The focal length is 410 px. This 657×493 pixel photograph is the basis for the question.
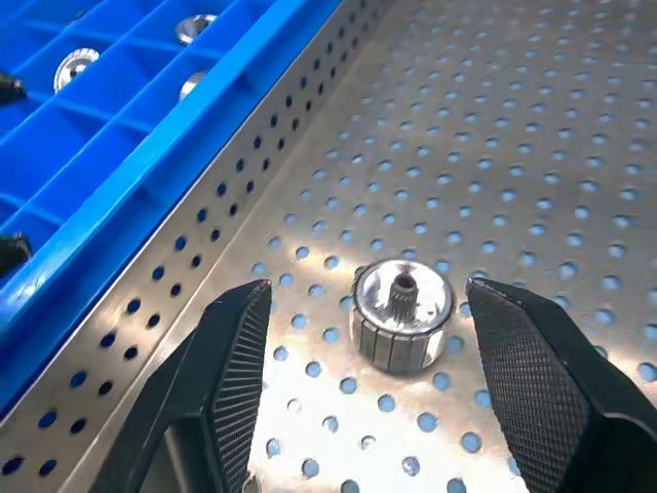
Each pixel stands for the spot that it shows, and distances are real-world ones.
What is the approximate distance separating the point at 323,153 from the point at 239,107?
7.7cm

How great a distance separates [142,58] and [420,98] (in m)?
0.189

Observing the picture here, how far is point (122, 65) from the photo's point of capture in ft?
0.843

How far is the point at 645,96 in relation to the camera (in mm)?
256

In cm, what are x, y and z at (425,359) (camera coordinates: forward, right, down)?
(18.1, 4.7, 5.1)

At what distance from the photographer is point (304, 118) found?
0.908 feet

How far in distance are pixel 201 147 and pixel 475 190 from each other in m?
0.158

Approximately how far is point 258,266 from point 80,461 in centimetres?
12.4

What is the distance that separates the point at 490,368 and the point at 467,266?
130 millimetres

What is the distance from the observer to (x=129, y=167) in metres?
0.164

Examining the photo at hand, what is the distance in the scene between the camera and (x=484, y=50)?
12.14 inches

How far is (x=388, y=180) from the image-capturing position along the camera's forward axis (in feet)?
0.838

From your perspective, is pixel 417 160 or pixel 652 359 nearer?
pixel 652 359

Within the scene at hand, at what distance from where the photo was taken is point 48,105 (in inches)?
8.83

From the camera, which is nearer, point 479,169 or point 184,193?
point 184,193

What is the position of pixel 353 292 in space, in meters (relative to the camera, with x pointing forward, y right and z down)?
(0.182, 0.014, 0.021)

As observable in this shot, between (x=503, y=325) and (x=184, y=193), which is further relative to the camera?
(x=184, y=193)

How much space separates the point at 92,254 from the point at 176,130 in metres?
0.061

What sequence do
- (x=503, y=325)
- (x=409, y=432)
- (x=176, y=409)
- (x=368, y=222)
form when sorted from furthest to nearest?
(x=368, y=222), (x=409, y=432), (x=503, y=325), (x=176, y=409)

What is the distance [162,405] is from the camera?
0.201ft

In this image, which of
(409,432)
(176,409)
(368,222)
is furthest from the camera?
(368,222)

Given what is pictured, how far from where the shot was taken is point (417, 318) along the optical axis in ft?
0.547

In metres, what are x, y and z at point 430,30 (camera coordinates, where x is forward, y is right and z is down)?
(0.333, 0.090, -0.177)
